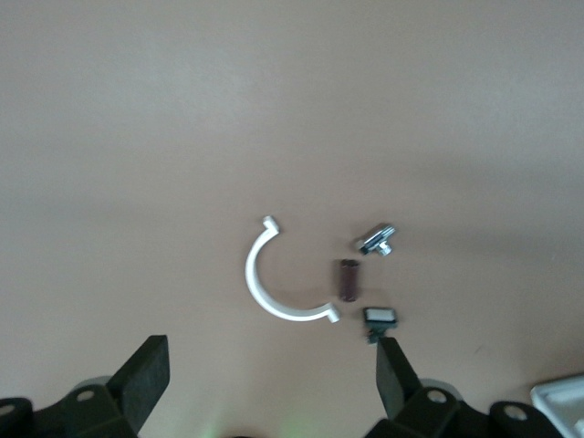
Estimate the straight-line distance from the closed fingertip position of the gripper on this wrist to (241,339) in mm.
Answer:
479

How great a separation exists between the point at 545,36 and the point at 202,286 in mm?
607

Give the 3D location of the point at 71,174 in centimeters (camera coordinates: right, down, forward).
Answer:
(-35.4, -7.6, 55.7)

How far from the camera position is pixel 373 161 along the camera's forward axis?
1.682 ft

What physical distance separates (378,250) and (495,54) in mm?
307

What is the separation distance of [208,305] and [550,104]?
1.937 feet

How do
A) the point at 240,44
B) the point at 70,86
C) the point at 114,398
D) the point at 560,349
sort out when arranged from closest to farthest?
the point at 114,398 → the point at 240,44 → the point at 70,86 → the point at 560,349

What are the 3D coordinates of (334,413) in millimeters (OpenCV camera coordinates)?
(72, 349, 642)

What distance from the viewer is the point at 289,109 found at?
503 mm

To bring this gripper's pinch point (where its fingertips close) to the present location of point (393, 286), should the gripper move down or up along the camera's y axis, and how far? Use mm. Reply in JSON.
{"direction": "down", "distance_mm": 40}

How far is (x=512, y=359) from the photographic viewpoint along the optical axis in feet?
1.91

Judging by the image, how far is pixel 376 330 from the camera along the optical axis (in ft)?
1.86

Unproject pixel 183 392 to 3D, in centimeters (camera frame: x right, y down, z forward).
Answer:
(-20.8, 31.8, 65.7)

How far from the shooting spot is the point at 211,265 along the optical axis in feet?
1.90

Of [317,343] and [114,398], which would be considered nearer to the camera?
[114,398]

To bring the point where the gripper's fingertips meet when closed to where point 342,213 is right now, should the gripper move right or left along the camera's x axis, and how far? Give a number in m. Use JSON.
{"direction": "right", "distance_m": 0.083}

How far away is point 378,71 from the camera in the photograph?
48.0cm

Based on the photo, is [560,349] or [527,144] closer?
[527,144]

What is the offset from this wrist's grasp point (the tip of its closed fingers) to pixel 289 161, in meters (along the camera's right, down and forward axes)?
(0.003, -0.153, 0.358)

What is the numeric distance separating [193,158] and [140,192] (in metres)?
0.11

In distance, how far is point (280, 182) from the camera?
0.53m

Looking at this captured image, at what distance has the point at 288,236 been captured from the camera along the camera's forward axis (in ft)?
1.82

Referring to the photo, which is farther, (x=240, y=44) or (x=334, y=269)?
(x=334, y=269)

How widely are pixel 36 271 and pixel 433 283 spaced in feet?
2.20

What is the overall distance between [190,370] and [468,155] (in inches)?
23.08

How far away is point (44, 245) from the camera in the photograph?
595 millimetres

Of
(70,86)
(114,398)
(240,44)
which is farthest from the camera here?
(70,86)
